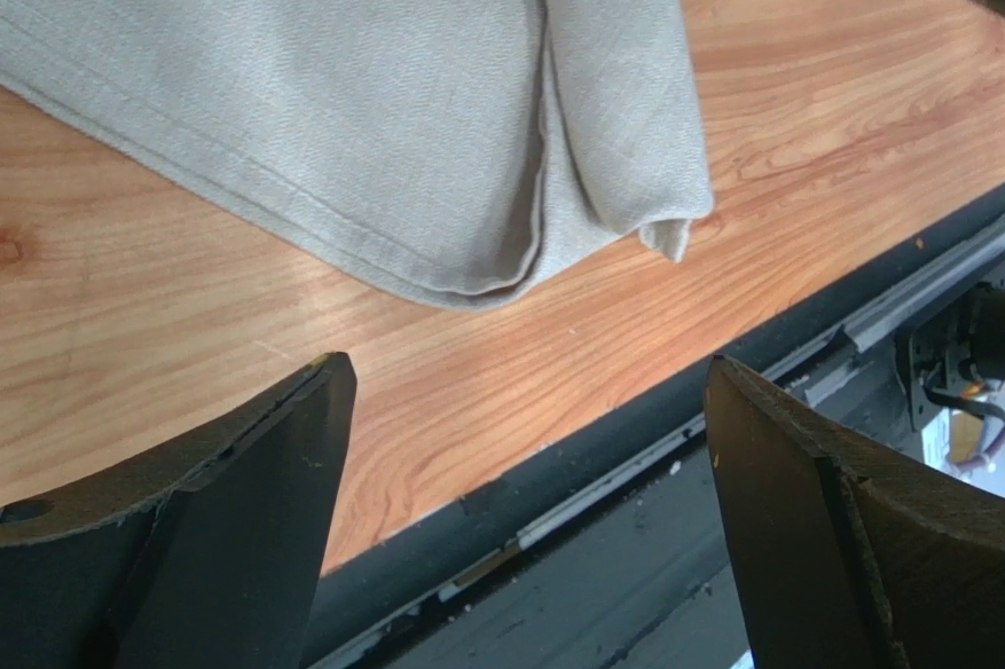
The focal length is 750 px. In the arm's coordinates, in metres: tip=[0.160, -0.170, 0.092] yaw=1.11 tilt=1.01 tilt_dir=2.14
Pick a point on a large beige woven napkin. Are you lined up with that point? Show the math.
Large beige woven napkin: at (299, 24)
Going straight down, the gripper lands at: (337, 323)
Gap right in the image ≈ -0.012 m
Gap up in the image ≈ 0.083 m
Image right, in the arm's axes = (cos(yaw), sin(yaw)) = (cos(1.11), sin(1.11)) = (0.445, 0.896)
Image up, in the arm's axes = (-sin(yaw), cos(yaw)) = (-0.896, 0.445)
Move = gap right · image right + gap up · image up = -0.012 · (0.445, 0.896) + 0.083 · (-0.896, 0.445) = (-0.080, 0.026) m
Target = tip + move = (0.160, -0.170) + (-0.080, 0.026) = (0.080, -0.144) m
Distance to move = √((-0.080)² + 0.026²) = 0.084 m
Lined up (within 0.02 m)? 0.084 ≥ 0.02, so no
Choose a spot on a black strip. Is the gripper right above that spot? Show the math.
Black strip: at (391, 576)
Going straight down, the gripper lands at: (337, 323)
Gap right in the image ≈ 0.028 m
Gap up in the image ≈ -0.092 m
Image right, in the arm's axes = (cos(yaw), sin(yaw)) = (cos(1.11), sin(1.11)) = (0.445, 0.896)
Image up, in the arm's axes = (-sin(yaw), cos(yaw)) = (-0.896, 0.445)
Move = gap right · image right + gap up · image up = 0.028 · (0.445, 0.896) + (-0.092) · (-0.896, 0.445) = (0.095, -0.016) m
Target = tip + move = (0.160, -0.170) + (0.095, -0.016) = (0.255, -0.186) m
Distance to move = √(0.095² + (-0.016)²) = 0.096 m
Lined up (within 0.02 m)? 0.096 ≥ 0.02, so no
